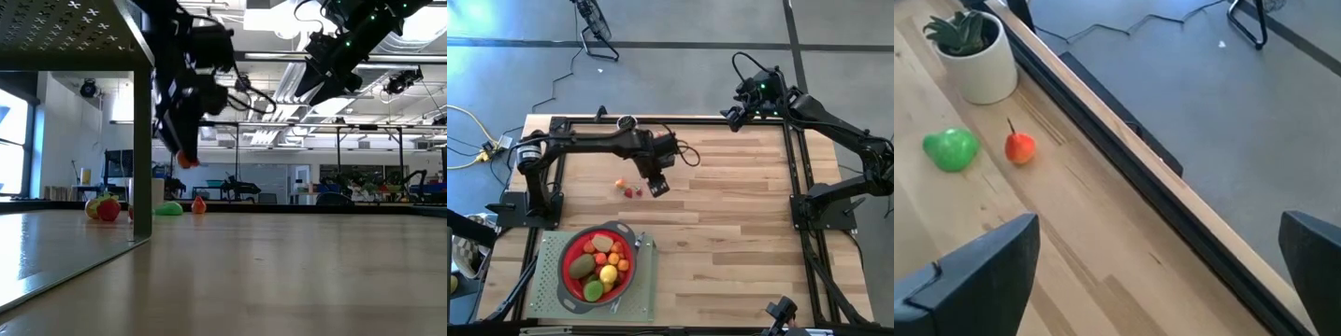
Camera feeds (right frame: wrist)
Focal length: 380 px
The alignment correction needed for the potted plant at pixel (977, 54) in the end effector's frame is 6.7 inches left and 0.8 inches up.
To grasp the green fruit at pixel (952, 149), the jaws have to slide left.
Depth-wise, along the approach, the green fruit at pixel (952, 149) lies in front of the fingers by 11.0 inches.
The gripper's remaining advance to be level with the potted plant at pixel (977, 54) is 12.2 inches.
